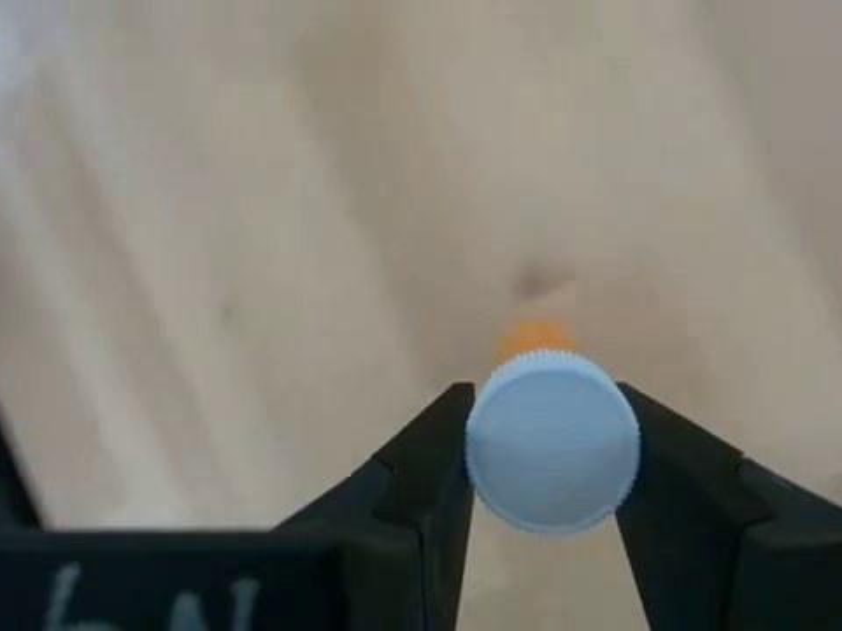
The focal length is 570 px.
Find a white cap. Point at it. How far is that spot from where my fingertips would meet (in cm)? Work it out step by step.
Where the fingertips would meet: pixel (542, 411), depth ≈ 10.9 cm
White cap: pixel (555, 444), depth ≈ 8.0 cm
Ahead = object depth − fingertip depth = 8.0 − 10.9 = -2.9 cm
Right of the fingertips ≈ -0.1 cm
Down from the fingertips ≈ 0.0 cm
Distance = √(ahead² + right² + down²) = √((-2.9)² + (-0.1)² + 0.0²) = 2.9 cm
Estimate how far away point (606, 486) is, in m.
0.079
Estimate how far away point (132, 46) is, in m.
0.230
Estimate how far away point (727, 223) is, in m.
0.187
